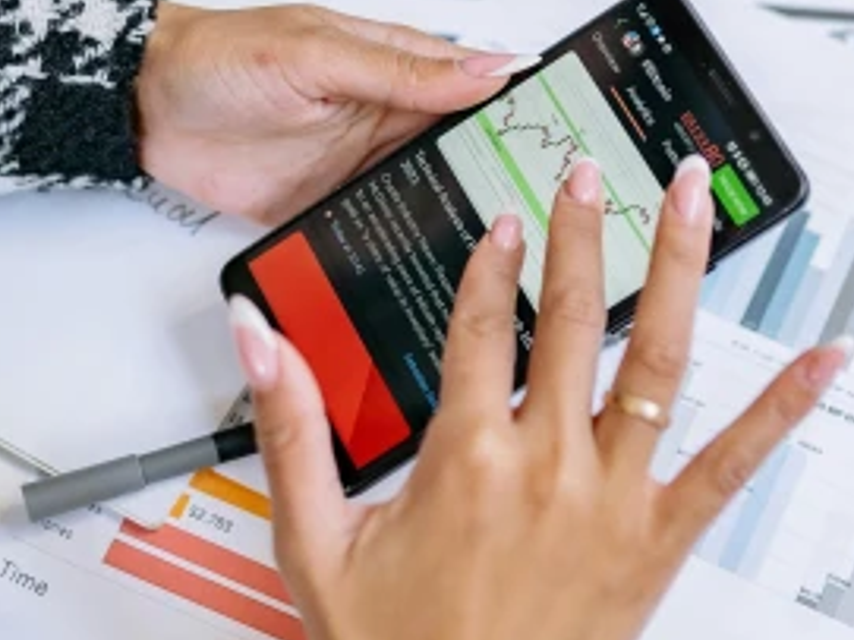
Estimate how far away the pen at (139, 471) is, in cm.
65.3
